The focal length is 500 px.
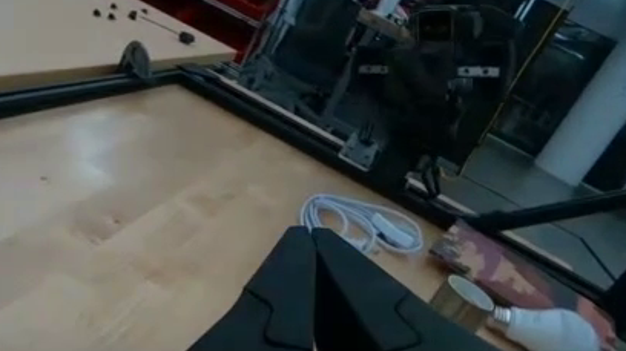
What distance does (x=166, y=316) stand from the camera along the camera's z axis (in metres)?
0.320

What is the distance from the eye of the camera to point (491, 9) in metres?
0.610

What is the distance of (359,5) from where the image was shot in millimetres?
2767

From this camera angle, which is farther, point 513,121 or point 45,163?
point 513,121

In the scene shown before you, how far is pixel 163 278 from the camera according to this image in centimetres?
35.1

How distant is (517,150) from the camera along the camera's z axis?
4754 millimetres

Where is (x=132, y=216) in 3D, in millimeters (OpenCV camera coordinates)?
(-148, 34, 395)

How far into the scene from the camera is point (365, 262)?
87 mm

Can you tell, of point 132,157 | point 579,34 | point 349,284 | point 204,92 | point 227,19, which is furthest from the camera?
point 579,34

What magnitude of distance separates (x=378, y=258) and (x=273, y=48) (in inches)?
123.88

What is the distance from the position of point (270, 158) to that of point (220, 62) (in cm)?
44.9

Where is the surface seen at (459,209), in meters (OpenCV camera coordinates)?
(0.213, 0.049, 0.756)

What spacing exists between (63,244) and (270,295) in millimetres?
306

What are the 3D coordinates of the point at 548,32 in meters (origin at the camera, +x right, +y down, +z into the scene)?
(1.989, -1.217, 4.394)

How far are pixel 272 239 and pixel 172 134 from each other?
19.6 cm

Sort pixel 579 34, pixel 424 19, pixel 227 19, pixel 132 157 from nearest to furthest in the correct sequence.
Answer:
pixel 132 157
pixel 424 19
pixel 227 19
pixel 579 34

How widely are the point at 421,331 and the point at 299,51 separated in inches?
139.19

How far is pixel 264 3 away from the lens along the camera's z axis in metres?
3.245

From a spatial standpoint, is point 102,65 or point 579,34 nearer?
point 102,65

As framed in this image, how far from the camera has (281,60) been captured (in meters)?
3.524

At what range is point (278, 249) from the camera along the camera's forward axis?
0.093 metres

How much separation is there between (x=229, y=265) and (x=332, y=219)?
19.7cm
